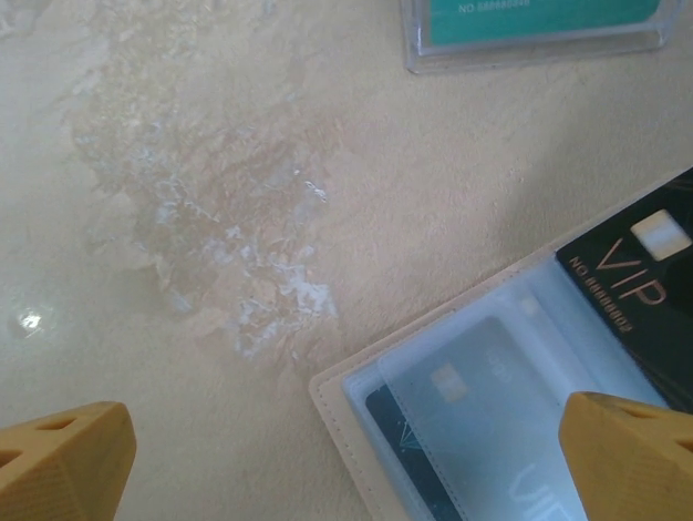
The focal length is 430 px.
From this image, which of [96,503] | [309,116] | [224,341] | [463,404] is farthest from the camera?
[309,116]

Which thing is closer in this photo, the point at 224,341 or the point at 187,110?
the point at 224,341

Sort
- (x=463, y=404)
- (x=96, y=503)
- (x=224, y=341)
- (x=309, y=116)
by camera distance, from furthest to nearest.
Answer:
1. (x=309, y=116)
2. (x=224, y=341)
3. (x=463, y=404)
4. (x=96, y=503)

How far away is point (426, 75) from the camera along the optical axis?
0.609ft

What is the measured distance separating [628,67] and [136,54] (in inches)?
8.65

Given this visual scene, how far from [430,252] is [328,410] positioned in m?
0.07

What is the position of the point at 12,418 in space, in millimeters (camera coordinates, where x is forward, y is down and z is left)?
(162, 61, 129)

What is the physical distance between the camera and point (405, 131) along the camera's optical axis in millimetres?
179

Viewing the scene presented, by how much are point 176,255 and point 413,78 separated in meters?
0.12

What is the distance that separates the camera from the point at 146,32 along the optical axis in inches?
8.13

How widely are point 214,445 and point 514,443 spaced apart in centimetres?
10.2

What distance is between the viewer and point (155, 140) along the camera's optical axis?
0.623 ft

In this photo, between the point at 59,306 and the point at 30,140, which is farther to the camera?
the point at 30,140

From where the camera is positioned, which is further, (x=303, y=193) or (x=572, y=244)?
(x=303, y=193)

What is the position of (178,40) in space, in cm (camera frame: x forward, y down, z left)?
(20.4, -10.6, 8.1)

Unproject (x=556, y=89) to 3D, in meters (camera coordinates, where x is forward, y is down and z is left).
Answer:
(0.178, -0.071, -0.087)

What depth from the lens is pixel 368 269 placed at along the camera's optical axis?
165 millimetres

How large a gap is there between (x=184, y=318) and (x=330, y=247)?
6.3cm

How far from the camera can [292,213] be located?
17.4 cm

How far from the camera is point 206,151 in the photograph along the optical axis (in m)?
0.19

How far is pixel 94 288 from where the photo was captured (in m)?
0.17

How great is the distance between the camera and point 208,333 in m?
0.16

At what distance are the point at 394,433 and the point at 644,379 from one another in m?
0.08
